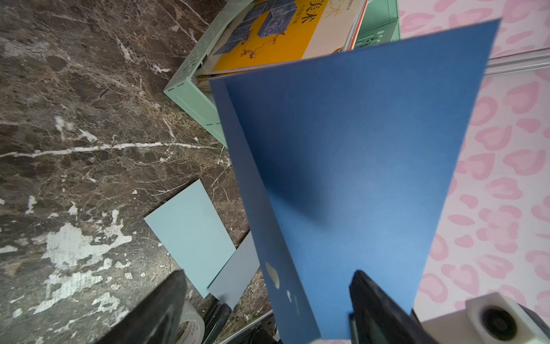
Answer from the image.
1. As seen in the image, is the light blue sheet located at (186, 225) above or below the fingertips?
above
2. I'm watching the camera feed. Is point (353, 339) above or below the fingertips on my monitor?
below
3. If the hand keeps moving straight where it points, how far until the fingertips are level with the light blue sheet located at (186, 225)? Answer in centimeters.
22.2 centimeters
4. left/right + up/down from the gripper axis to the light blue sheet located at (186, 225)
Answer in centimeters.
left 15.7 centimeters, down 16.2 centimeters
